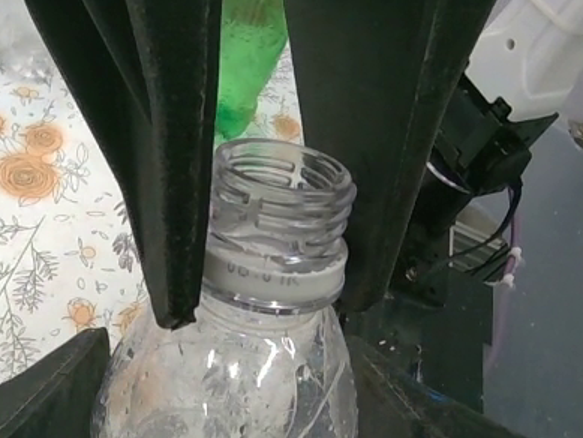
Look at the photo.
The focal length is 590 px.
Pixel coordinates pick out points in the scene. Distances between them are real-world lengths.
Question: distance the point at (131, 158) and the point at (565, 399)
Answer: 476 mm.

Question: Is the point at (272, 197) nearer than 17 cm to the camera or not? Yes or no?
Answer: Yes.

